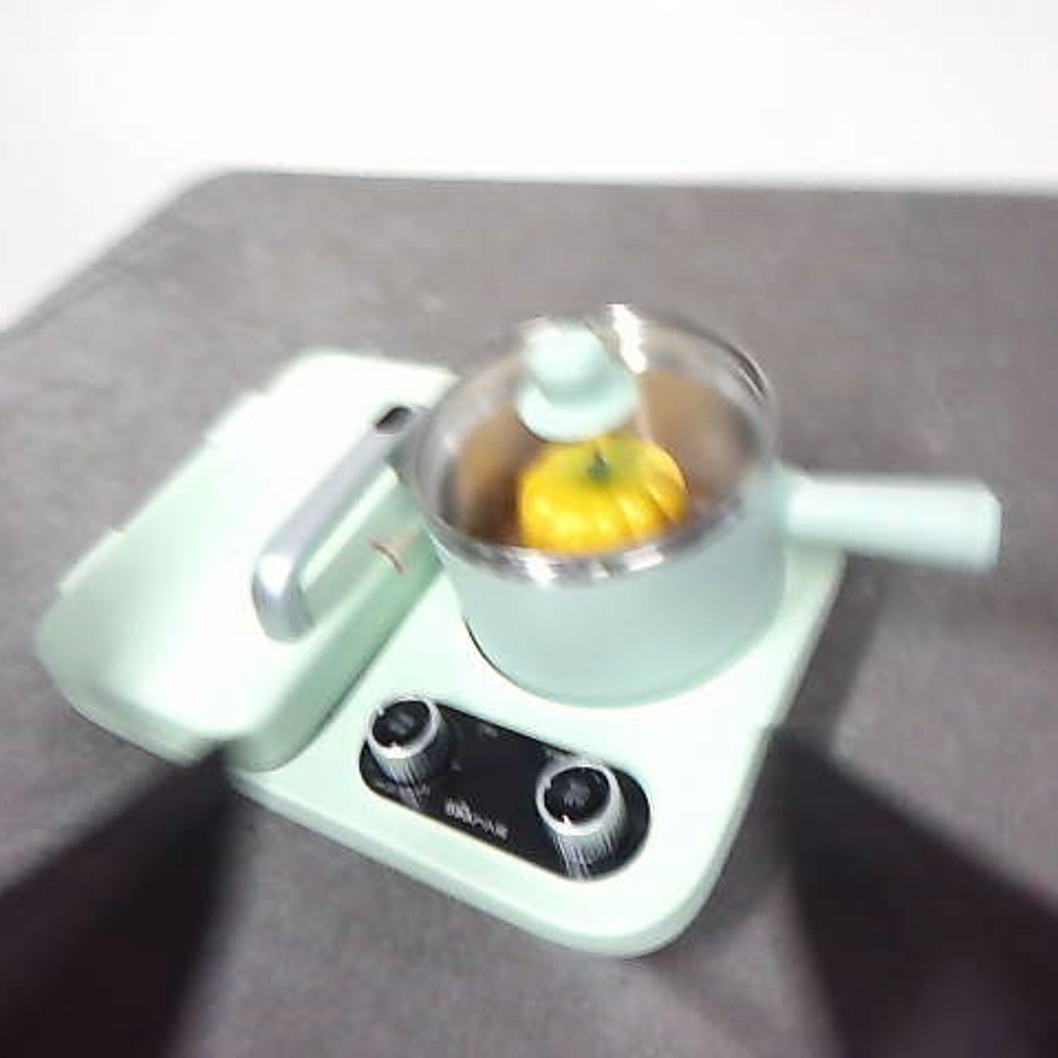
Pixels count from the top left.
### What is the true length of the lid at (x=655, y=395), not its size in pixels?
I'd say 15.5 cm.

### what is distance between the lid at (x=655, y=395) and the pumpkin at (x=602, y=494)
It's about 5.3 cm.

